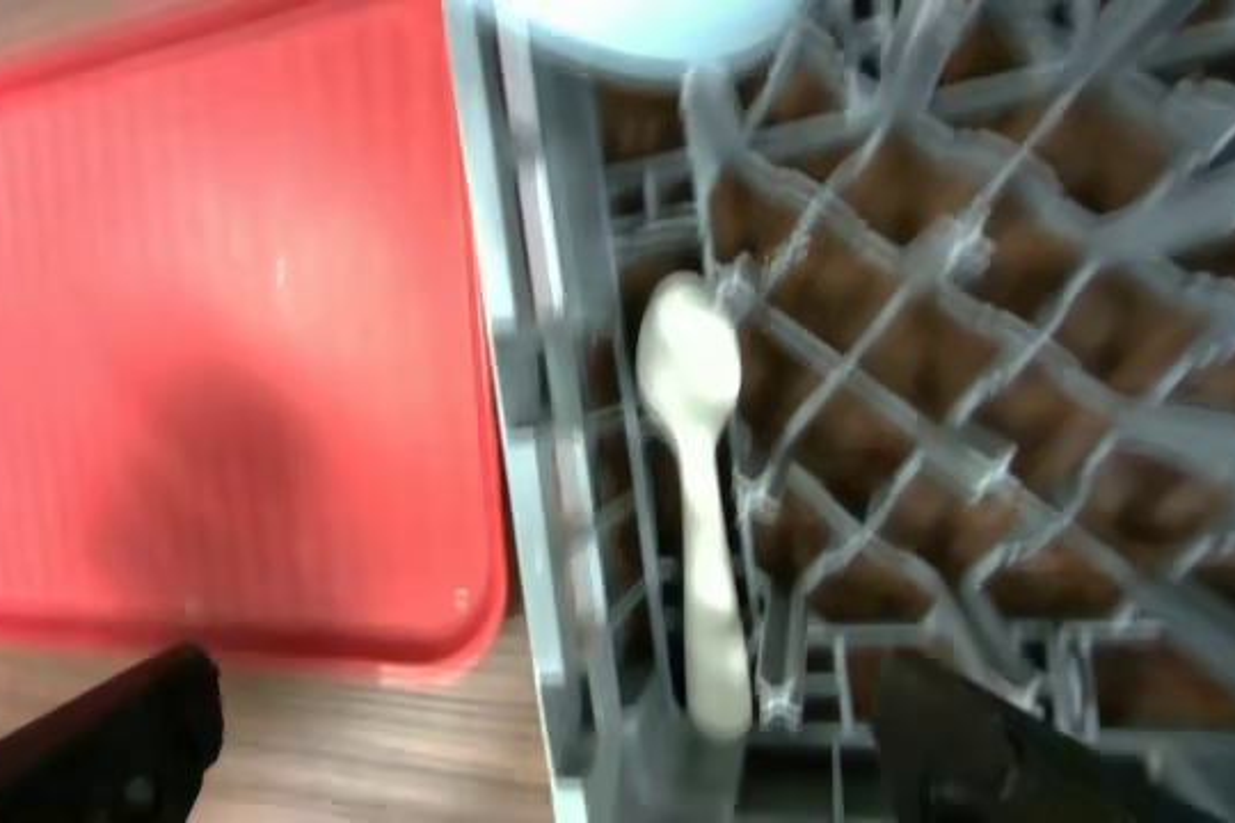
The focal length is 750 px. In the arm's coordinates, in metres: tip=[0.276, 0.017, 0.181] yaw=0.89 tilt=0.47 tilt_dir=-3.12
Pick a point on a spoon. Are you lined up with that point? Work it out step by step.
Spoon: pixel (700, 504)
Where the gripper would land: (698, 478)
Gap right in the picture ≈ 0.001 m
Gap up in the picture ≈ -0.009 m
Picture right, in the arm's axes = (cos(yaw), sin(yaw)) = (cos(0.89), sin(0.89)) = (0.629, 0.777)
Picture up, in the arm's axes = (-sin(yaw), cos(yaw)) = (-0.777, 0.629)
Move = gap right × picture right + gap up × picture up = 0.001 × (0.629, 0.777) + (-0.009) × (-0.777, 0.629) = (0.008, -0.005) m
New position = tip + move = (0.276, 0.017) + (0.008, -0.005) = (0.284, 0.012) m
Distance to move = √(0.008² + (-0.005)²) = 0.009 m
Lined up (within 0.02 m)? 0.009 < 0.02, so yes
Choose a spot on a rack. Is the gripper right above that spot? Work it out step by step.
Rack: pixel (918, 344)
Where the gripper would land: (698, 478)
Gap right in the picture ≈ 0.069 m
Gap up in the picture ≈ 0.045 m
Picture right, in the arm's axes = (cos(yaw), sin(yaw)) = (cos(0.89), sin(0.89)) = (0.629, 0.777)
Picture up, in the arm's axes = (-sin(yaw), cos(yaw)) = (-0.777, 0.629)
Move = gap right × picture right + gap up × picture up = 0.069 × (0.629, 0.777) + 0.045 × (-0.777, 0.629) = (0.008, 0.082) m
New position = tip + move = (0.276, 0.017) + (0.008, 0.082) = (0.284, 0.099) m
Distance to move = √(0.008² + 0.082²) = 0.082 m
Lined up (within 0.02 m)? 0.082 ≥ 0.02, so no
